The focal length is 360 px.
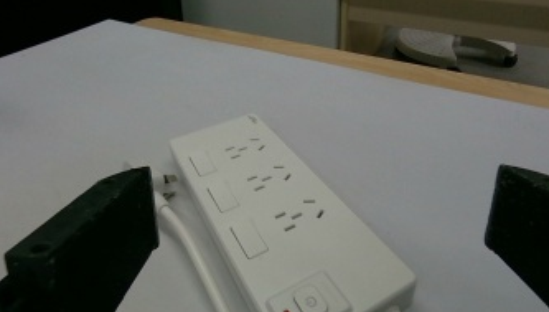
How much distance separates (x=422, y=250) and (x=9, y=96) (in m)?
0.506

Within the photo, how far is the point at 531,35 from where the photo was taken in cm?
117.5

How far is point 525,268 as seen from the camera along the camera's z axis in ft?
0.273

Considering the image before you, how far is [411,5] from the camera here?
51.69 inches

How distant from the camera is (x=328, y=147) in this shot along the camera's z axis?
0.333 meters

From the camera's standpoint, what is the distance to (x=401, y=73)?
1.566 feet

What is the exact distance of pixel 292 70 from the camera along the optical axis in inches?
18.50

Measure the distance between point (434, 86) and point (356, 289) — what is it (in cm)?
30.5

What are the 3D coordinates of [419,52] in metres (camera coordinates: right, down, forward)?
(0.690, -0.494, 1.668)

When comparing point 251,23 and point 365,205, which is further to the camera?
point 251,23

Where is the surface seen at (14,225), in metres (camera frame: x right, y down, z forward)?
(-0.200, 0.053, 0.283)

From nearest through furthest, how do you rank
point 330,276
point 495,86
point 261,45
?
point 330,276
point 495,86
point 261,45

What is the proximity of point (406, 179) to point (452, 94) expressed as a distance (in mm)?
162

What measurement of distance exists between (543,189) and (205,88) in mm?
403

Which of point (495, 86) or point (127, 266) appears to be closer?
point (127, 266)

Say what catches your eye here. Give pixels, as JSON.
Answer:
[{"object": "cord", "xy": [198, 260]}]

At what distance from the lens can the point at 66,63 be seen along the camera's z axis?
539 millimetres

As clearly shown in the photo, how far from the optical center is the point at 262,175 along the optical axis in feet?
0.889
